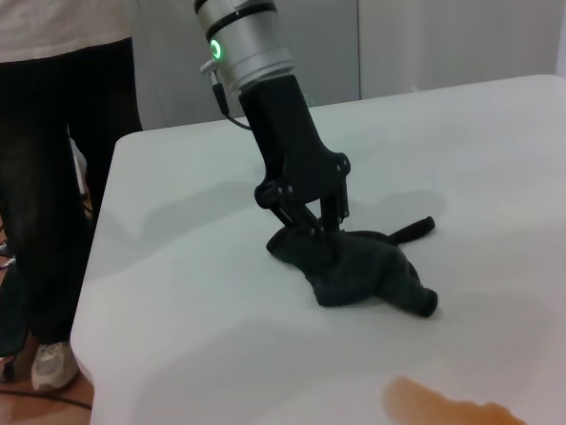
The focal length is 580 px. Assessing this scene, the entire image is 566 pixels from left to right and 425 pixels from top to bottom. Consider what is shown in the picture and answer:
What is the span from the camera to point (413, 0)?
54.05 inches

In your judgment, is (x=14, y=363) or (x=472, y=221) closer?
(x=472, y=221)

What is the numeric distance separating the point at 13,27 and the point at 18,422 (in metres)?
0.866

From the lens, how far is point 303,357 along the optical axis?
37.8cm

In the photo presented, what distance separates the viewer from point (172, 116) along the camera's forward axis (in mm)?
1827

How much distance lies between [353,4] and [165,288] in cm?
141.1

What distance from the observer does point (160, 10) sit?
1.652 m

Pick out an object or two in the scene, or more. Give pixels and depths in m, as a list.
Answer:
- person (56, 126): 1.211 m
- rag (365, 273): 0.408 m
- puddle (455, 413): 0.333 m

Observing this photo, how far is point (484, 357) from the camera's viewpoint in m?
0.368

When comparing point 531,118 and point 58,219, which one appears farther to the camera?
point 58,219

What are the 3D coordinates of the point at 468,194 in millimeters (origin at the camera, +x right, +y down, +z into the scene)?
(171, -16, 534)

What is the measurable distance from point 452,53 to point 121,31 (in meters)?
0.701

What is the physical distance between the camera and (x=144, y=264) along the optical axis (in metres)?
0.484

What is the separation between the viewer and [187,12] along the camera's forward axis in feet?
5.455

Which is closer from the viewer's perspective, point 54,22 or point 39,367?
point 54,22

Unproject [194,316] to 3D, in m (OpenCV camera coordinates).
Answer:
(-0.064, 0.076, 0.422)

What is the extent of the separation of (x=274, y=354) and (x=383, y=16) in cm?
134.0

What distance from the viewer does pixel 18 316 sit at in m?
1.458
